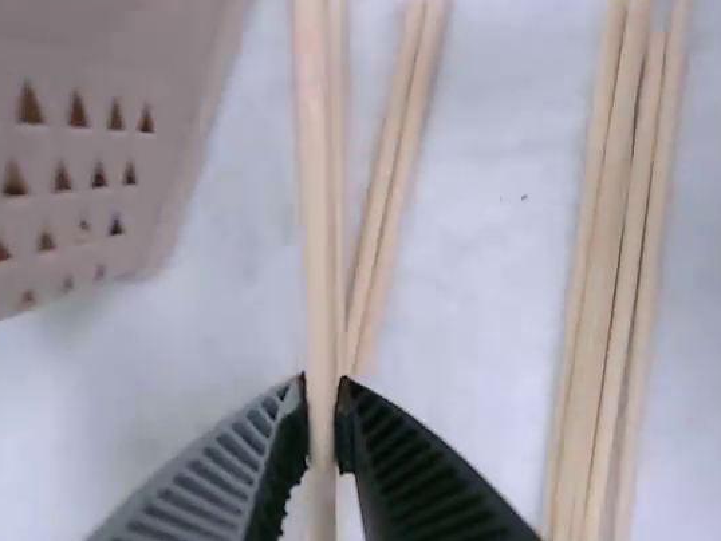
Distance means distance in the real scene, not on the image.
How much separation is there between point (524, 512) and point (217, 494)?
0.148 m

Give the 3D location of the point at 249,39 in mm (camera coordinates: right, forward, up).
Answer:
(-35, 196, 74)

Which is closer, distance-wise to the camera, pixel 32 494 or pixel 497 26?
pixel 497 26

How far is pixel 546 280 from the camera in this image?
0.195m

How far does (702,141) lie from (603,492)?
115 mm

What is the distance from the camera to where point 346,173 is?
0.199 m

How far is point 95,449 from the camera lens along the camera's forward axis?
0.232m

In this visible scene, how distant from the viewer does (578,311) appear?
19.3 centimetres

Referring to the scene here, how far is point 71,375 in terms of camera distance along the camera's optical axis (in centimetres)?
22.9

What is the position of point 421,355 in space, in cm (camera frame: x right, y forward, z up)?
(2.1, 20.5, -2.9)

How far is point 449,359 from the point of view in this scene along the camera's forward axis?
204mm

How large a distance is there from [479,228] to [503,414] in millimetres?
64

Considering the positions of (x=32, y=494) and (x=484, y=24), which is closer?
(x=484, y=24)

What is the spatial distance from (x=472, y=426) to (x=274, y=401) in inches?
4.21

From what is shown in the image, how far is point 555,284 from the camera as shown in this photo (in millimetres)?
194

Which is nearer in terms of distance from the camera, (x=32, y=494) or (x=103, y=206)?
(x=103, y=206)

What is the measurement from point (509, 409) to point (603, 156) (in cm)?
8.6

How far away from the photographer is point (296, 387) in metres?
0.126

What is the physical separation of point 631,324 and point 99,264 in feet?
0.544

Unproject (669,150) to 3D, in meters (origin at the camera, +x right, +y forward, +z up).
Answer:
(0.091, 0.181, 0.035)

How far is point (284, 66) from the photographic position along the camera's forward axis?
0.196m
